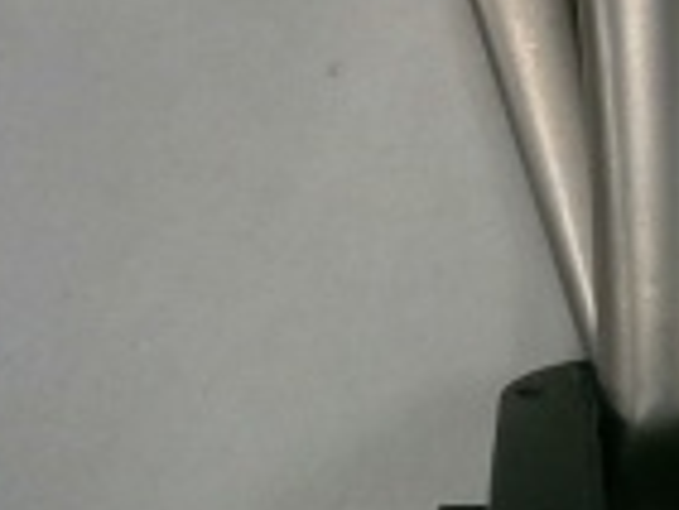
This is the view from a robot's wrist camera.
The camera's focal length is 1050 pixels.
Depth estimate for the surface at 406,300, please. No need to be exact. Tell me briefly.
The surface at 406,300 has a depth from the camera of 11 cm.
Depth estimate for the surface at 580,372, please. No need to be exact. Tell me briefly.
The surface at 580,372 has a depth from the camera of 9 cm.
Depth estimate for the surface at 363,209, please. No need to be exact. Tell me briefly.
The surface at 363,209 has a depth from the camera of 11 cm.
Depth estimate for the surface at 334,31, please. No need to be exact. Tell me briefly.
The surface at 334,31 has a depth from the camera of 11 cm.
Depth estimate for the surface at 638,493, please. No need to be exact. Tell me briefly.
The surface at 638,493 has a depth from the camera of 8 cm.
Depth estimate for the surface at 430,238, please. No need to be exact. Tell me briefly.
The surface at 430,238 has a depth from the camera of 11 cm.
